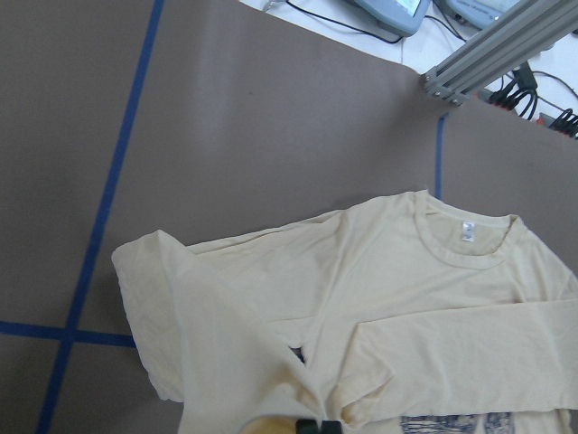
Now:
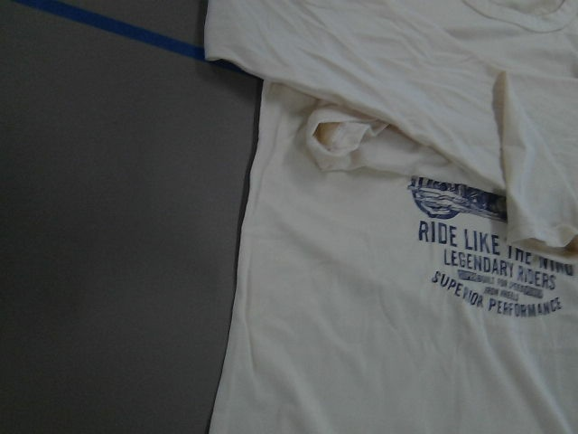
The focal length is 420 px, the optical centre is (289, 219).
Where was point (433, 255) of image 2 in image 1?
out of view
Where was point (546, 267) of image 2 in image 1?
out of view
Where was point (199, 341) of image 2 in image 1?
out of view
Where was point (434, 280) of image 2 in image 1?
out of view
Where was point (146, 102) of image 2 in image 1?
[101, 397]
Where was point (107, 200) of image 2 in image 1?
out of view
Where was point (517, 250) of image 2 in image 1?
out of view
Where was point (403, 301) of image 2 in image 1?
out of view
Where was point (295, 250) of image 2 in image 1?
out of view
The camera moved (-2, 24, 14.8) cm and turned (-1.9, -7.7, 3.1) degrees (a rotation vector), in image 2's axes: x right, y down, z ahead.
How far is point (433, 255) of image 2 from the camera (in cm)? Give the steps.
Same point in image 1: out of view, so can't triangulate
Estimated depth ≈ 32.0 cm
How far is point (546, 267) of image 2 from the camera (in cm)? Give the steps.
Same point in image 1: out of view, so can't triangulate
Estimated depth ≈ 35.4 cm
